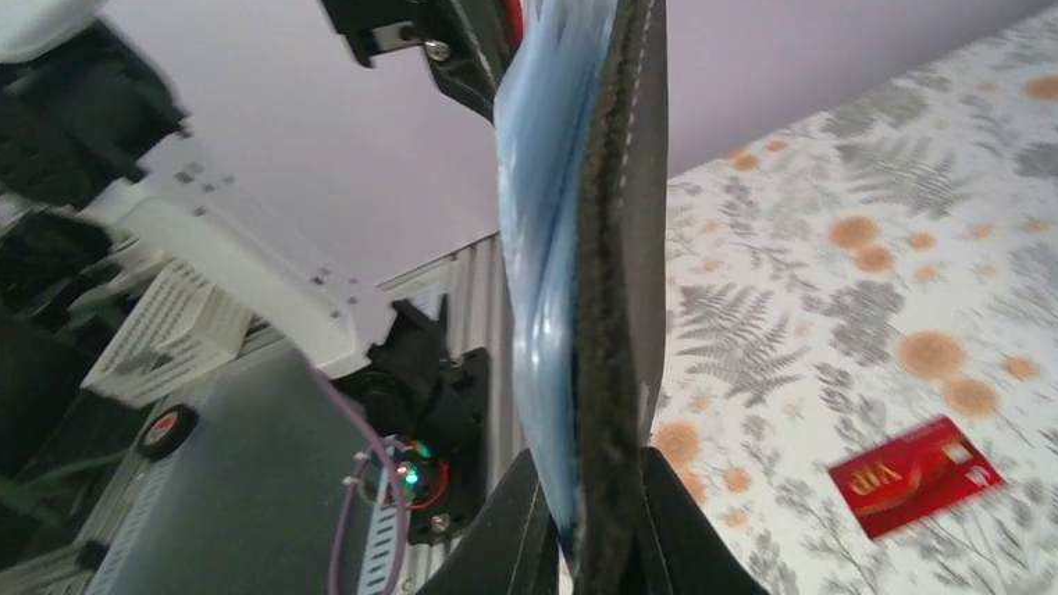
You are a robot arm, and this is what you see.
[request] What does the red credit card at x=921, y=470 measure across? In m, please. Answer in JSON.
[reply] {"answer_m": 0.050}
[request] What would the red credit card at x=921, y=470 measure tip to tip? In m, please. Answer in JSON.
[reply] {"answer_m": 0.085}
[request] Depth estimate for the red credit card at x=921, y=470, please. In m, please. Answer in JSON.
[reply] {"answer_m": 0.371}
